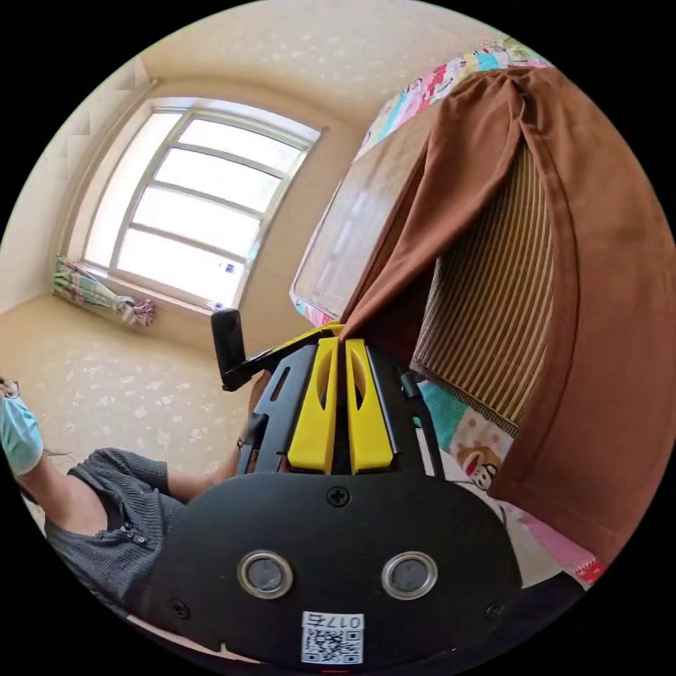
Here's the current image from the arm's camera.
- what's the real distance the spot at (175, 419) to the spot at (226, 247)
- 1.43m
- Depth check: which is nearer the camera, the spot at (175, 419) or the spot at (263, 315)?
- the spot at (175, 419)
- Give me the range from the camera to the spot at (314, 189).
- 1.34m
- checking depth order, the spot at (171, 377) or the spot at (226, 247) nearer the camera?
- the spot at (171, 377)
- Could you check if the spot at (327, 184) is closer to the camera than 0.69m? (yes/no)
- no
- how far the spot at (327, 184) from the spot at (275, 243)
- 0.68m
